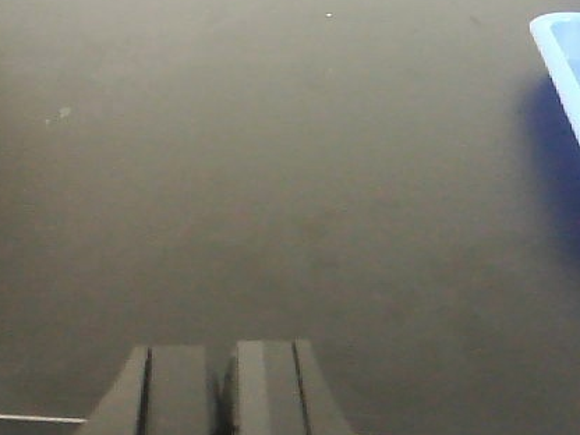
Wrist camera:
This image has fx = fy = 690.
greater camera distance (the point at (x=172, y=237), the point at (x=497, y=43)): The point at (x=497, y=43)
greater camera distance (the point at (x=275, y=96), the point at (x=386, y=42)): The point at (x=386, y=42)
greater camera distance (the point at (x=317, y=94), the point at (x=80, y=304)): The point at (x=317, y=94)
the point at (x=314, y=119) distance from lens: 448 mm
Distance (the point at (x=172, y=237), the point at (x=386, y=42)): 286 mm
